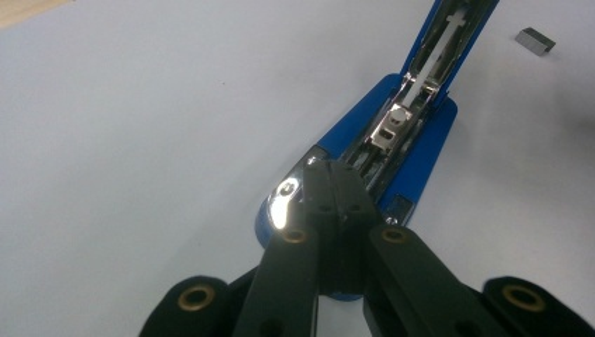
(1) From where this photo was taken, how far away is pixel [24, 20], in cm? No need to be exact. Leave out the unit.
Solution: 20
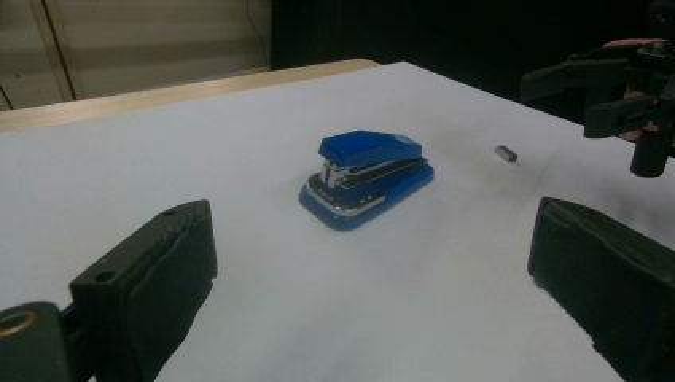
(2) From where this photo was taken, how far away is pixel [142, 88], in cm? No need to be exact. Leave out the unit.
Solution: 142
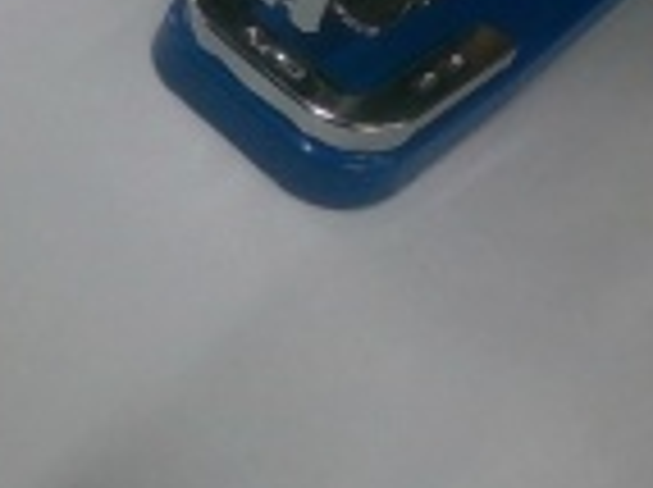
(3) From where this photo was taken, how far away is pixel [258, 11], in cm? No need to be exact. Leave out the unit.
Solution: 19
